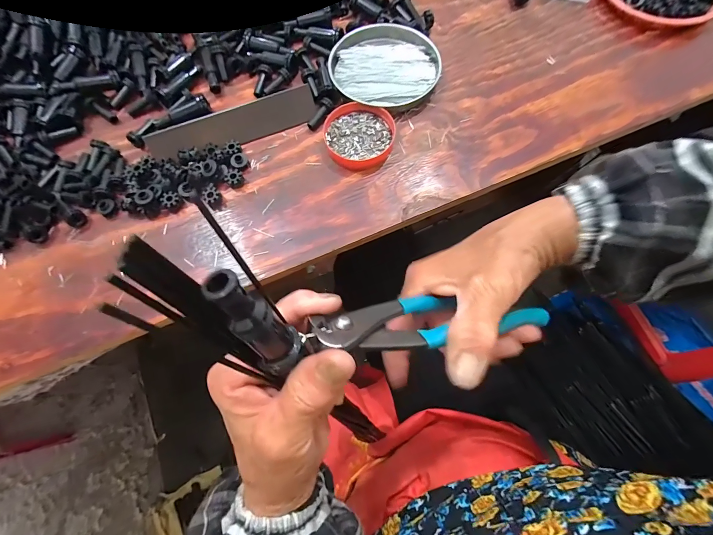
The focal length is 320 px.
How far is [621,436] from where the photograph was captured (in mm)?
848

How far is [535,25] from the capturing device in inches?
17.08

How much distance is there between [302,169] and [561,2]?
0.430 m

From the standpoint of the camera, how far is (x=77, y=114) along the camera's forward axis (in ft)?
1.262

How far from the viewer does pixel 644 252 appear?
7.23 inches

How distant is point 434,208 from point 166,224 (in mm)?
290

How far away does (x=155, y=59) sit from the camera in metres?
0.408

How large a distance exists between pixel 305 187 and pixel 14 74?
0.400 metres

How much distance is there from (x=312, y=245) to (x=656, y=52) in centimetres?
50.3

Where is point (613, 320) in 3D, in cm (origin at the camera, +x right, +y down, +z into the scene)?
(71.8, 14.9, 89.5)

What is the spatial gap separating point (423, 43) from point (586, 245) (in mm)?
352

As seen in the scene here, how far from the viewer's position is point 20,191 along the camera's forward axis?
345 mm

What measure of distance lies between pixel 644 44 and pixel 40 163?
2.477ft

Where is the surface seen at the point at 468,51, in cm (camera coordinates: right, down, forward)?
(14.7, -28.3, 41.9)

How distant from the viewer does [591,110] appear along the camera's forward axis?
1.274ft

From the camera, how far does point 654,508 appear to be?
6.37 inches

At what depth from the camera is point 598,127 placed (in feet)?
1.242

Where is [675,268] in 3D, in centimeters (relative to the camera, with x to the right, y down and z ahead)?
(18.8, 0.0, 19.0)

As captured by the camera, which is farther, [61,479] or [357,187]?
[61,479]

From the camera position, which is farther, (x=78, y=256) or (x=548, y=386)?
(x=548, y=386)

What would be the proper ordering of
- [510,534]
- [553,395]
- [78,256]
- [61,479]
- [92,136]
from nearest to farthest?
[510,534]
[78,256]
[92,136]
[61,479]
[553,395]

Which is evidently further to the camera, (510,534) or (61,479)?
(61,479)

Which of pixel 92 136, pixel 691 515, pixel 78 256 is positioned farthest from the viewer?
pixel 92 136
